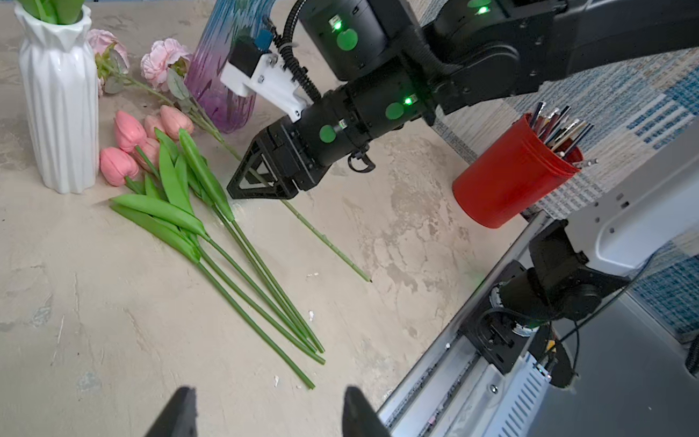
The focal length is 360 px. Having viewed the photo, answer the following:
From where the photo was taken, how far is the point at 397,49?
0.274 meters

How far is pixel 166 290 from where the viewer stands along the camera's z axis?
0.339 m

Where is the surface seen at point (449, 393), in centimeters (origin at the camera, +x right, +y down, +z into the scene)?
(10.8, 18.6, 45.5)

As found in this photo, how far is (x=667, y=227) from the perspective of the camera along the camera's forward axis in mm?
409

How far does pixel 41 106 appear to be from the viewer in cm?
25.0

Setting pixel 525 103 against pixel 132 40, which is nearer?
pixel 132 40

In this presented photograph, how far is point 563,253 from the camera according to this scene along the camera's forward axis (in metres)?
0.482

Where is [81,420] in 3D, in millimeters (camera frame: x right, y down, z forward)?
(-209, 149, 252)

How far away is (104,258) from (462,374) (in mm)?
428

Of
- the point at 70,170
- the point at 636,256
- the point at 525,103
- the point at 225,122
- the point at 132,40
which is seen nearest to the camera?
the point at 70,170

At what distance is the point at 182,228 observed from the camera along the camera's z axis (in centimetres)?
36.1

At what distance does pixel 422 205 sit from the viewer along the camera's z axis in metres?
0.636

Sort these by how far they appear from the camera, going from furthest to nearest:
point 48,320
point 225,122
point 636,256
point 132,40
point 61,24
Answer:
point 132,40, point 225,122, point 636,256, point 48,320, point 61,24

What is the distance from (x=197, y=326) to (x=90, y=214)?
0.162 metres

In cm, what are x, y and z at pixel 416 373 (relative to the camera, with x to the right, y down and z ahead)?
(7.0, 16.4, 44.5)

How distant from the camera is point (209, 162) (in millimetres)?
455

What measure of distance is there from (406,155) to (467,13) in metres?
0.430

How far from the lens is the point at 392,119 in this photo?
12.25 inches

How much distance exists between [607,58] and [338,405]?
0.349 metres

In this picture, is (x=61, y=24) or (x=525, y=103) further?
(x=525, y=103)

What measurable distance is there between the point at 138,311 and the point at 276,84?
0.793ft

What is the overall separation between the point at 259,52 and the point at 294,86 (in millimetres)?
44

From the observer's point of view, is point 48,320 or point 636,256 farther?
point 636,256
